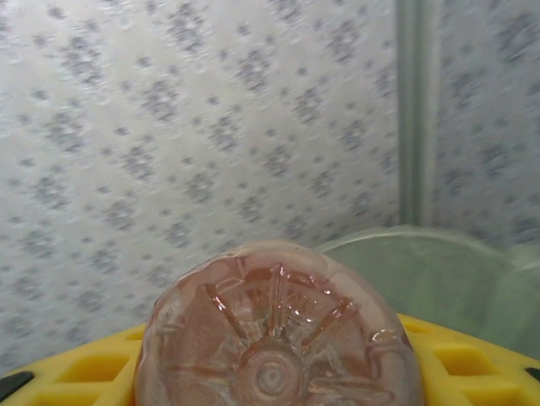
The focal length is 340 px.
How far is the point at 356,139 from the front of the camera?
19.56 inches

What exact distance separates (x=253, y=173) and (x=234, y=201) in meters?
0.053

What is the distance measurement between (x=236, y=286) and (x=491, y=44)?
38.4 cm

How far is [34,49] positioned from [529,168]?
1.686ft

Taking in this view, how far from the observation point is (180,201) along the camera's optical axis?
0.484 meters

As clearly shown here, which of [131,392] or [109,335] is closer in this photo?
[131,392]

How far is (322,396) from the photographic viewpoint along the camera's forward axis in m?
0.063

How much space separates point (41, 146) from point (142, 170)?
0.114 meters

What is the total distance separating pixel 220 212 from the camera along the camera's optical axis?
510 mm

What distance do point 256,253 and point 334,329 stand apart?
0.022 metres

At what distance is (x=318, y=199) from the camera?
0.542 meters

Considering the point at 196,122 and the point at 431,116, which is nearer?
the point at 196,122

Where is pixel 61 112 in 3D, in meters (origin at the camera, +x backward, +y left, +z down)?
(-0.385, 0.235, -0.101)

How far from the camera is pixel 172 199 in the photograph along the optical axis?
479 millimetres

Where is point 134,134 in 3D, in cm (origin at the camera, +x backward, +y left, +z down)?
(-41.8, 16.5, -8.3)

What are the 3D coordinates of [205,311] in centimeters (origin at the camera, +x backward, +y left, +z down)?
(-6.9, 1.3, 2.2)

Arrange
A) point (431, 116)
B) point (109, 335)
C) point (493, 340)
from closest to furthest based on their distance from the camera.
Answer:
point (493, 340)
point (431, 116)
point (109, 335)

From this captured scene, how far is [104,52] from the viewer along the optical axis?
14.28 inches

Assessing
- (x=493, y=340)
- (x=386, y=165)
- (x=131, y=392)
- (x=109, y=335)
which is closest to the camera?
(x=131, y=392)

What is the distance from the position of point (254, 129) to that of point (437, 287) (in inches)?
11.29

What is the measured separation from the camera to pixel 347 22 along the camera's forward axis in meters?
0.404

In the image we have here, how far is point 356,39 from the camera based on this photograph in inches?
16.48
